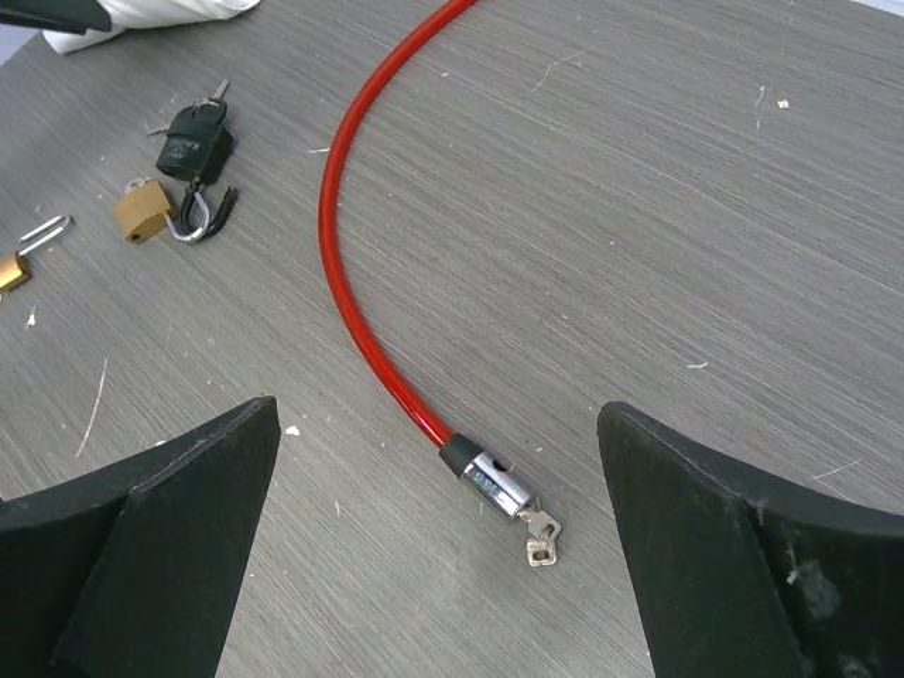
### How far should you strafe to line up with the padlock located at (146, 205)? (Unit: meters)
left: 0.254

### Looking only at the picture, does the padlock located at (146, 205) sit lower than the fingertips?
no

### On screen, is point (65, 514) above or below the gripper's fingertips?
below

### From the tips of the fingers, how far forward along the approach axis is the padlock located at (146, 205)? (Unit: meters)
0.313

